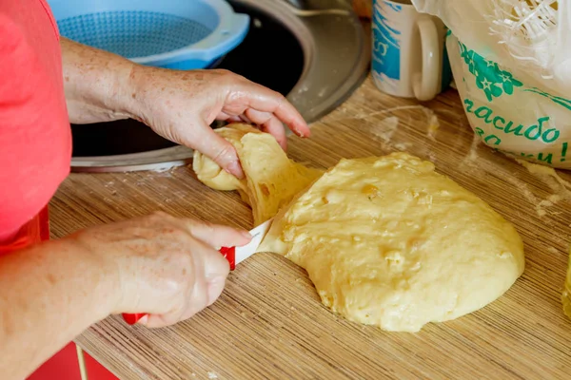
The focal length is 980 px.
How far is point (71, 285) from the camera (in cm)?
69.7
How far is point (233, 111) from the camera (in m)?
0.93
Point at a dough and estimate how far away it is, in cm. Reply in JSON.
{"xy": [378, 232], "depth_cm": 81.0}
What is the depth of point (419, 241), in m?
0.80
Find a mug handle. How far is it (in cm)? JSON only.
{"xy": [428, 61], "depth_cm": 98.8}
